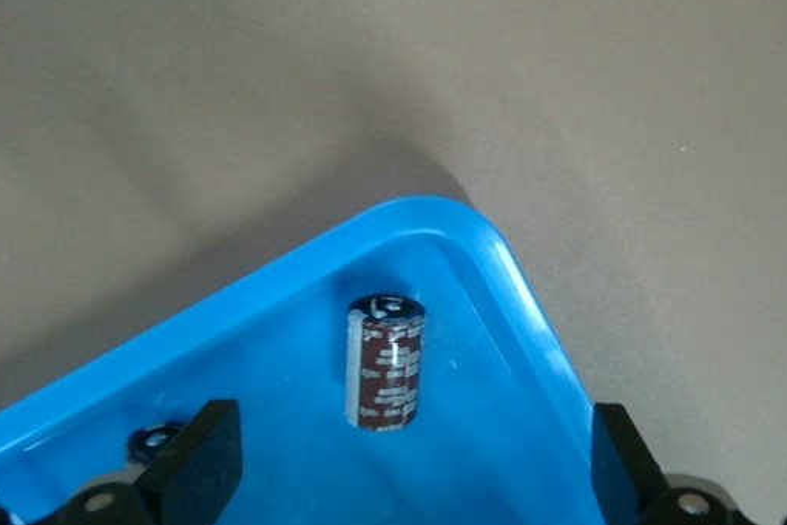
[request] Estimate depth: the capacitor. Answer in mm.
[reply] The capacitor lies at roughly 221 millimeters from the camera.
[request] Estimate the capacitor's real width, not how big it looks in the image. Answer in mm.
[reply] The capacitor is approximately 27 millimeters in width.
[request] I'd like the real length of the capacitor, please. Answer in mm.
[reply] Lengthwise, the capacitor comes in at around 51 millimeters.
